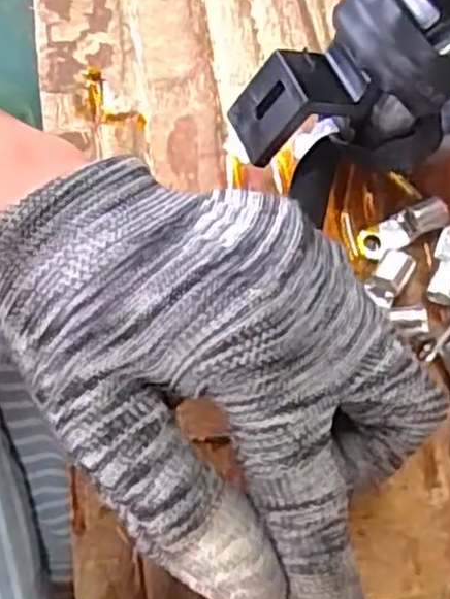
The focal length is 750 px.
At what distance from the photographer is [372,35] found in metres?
0.215

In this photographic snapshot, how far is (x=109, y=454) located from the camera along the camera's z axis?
6.61 inches

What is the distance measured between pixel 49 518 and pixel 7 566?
3.8cm

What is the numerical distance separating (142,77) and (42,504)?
215 millimetres

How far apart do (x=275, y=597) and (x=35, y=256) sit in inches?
3.67

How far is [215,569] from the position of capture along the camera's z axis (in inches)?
6.54

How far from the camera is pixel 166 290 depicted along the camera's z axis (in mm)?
167

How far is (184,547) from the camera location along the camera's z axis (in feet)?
0.540

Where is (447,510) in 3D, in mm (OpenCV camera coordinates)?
(67, 63, 240)

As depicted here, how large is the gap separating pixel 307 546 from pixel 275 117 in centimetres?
12.5

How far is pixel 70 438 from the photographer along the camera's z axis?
170 mm

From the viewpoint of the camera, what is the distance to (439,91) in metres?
0.219

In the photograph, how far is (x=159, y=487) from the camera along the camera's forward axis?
6.51 inches

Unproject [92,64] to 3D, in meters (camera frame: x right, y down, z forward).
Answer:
(-0.051, -0.090, 0.277)

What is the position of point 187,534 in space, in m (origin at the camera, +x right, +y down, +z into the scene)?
(-0.008, 0.049, 0.164)

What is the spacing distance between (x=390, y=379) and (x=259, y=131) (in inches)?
3.52

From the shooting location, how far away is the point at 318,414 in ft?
0.573
